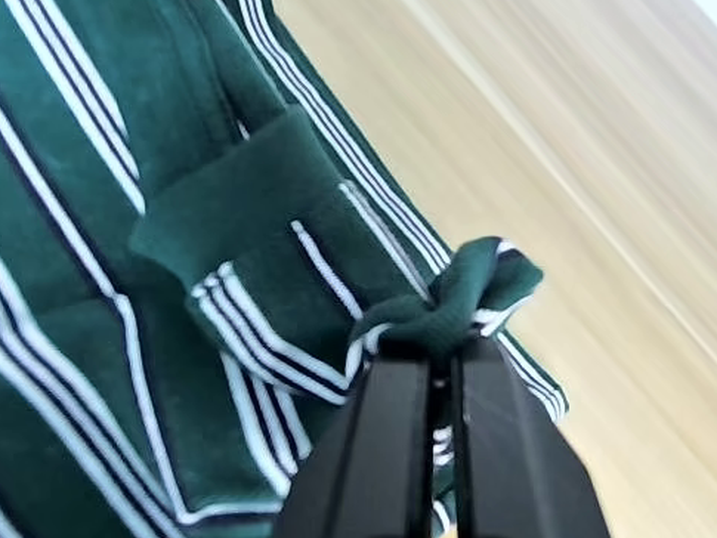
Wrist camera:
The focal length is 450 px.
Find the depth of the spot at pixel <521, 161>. Approximately 253 millimeters.
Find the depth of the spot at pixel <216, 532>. Approximately 118 millimeters.
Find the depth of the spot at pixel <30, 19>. Approximately 169 millimeters.
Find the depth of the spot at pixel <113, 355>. Approximately 132 millimeters.
